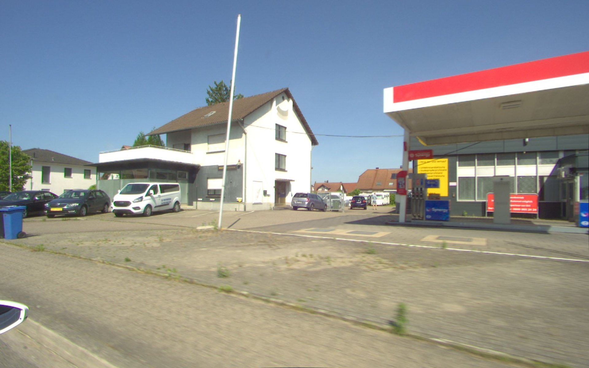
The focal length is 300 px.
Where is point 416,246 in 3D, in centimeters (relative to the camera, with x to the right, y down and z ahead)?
(273, 122, 676)

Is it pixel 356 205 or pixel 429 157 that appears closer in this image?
pixel 429 157

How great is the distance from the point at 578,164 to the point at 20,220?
23984 mm

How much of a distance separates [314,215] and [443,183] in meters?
8.91

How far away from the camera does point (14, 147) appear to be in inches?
991

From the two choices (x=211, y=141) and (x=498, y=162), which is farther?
(x=211, y=141)

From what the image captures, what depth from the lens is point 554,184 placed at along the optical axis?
17.9 metres

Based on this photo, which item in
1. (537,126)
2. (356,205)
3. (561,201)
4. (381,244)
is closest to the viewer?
(381,244)

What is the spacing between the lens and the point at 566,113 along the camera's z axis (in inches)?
410

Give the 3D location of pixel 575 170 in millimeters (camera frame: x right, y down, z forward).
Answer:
(15208, -1000, 16356)

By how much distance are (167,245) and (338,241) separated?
4.09m

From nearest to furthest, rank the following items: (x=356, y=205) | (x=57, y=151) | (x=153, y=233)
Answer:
(x=153, y=233) < (x=356, y=205) < (x=57, y=151)

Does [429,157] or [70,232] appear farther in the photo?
[429,157]

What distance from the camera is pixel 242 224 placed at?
43.2ft

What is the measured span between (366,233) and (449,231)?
3449 mm

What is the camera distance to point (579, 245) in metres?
7.95

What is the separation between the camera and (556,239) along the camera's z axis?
9.14 metres

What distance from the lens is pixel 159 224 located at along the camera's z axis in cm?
1273

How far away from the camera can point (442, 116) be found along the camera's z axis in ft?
37.7

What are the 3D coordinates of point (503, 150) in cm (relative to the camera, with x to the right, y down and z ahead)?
(1295, -234, 1865)

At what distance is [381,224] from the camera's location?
13.4 meters

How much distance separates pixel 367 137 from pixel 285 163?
918 centimetres

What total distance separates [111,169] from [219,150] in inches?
362
